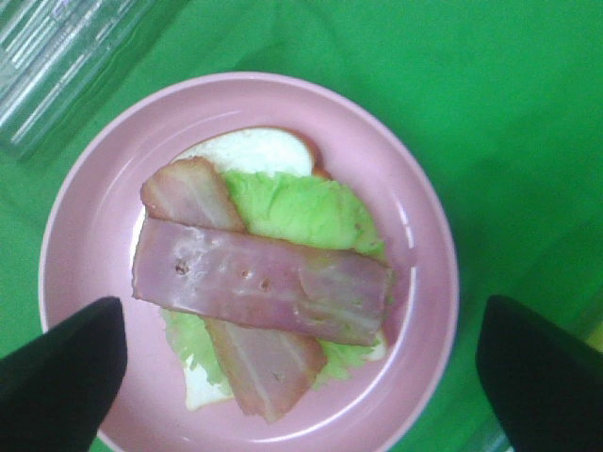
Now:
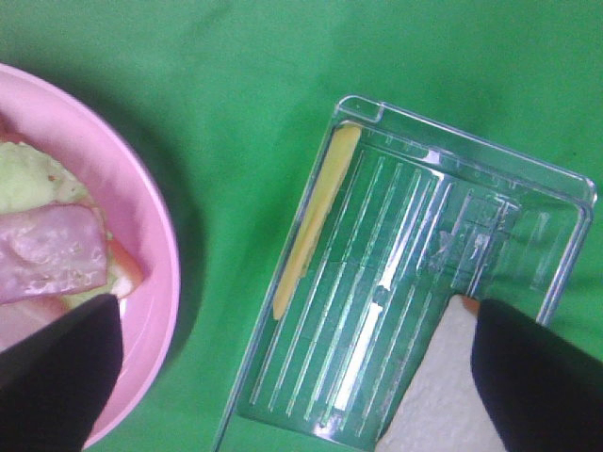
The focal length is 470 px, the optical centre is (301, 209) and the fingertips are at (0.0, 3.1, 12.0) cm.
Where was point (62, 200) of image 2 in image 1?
[359, 249]
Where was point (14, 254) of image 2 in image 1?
[300, 286]
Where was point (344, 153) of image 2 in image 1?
out of view
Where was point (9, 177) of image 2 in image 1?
[321, 214]
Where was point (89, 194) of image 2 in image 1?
[384, 253]
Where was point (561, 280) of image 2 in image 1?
out of view
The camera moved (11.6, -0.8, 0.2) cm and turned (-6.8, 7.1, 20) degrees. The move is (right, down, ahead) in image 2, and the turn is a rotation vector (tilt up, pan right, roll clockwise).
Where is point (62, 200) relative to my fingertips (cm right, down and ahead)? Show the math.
Same point in image 1: (359, 249)
Lens distortion: small
Without the rotation = (359, 249) rotated by (6.8, -7.1, -20) degrees = (302, 182)
Disparity in x = 302 - 62 = 240 px
Pixels from centre = 302 - 301 = 1 px
Depth = (focal length * move right - pixels from centre * move ahead) / disparity = (470 * 11.6 - 1 * 0.2) / 240 = (5452 - 0.2) / 240 = 5451.8 / 240 = 22.7 cm
Right of the camera = (x - centre x) * depth / focal length = (62 - 301) * 22.7 / 470 = -11.5 cm
Down from the camera = (y - centre y) * depth / focal length = (200 - 209) * 22.7 / 470 = -0.4 cm
From the fingertips = (right, down, depth) - fingertips = (-11.5, -0.4, 22.7) - (0.0, 3.1, 12.0) = (-11.5, -3.5, 10.7) cm
Between the fingers? no
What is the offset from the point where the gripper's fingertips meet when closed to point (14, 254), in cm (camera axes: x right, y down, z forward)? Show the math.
Same point in image 1: (300, 286)
Lens distortion: small
Without the rotation = (300, 286) rotated by (6.8, -7.1, -20) degrees = (260, 237)
Disparity in x = 260 - 14 = 246 px
Pixels from centre = 260 - 301 = -41 px
Depth = (focal length * move right - pixels from centre * move ahead) / disparity = (470 * 11.6 - (-41) * 0.2) / 246 = (5452 - (-8.2)) / 246 = 5460.2 / 246 = 22.2 cm
Right of the camera: about -13.4 cm
Down from the camera: about 2.1 cm
From the fingertips = (right, down, depth) - fingertips = (-13.4, 2.1, 22.2) - (0.0, 3.1, 12.0) = (-13.4, -1.0, 10.2) cm
Between the fingers? no
